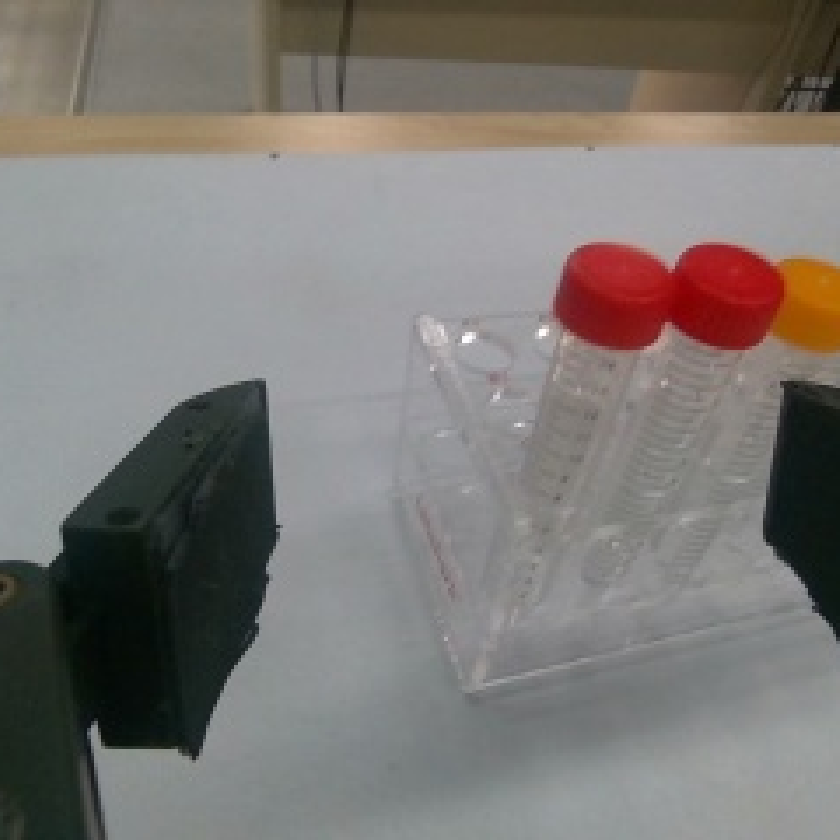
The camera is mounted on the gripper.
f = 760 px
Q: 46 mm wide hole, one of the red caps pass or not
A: yes
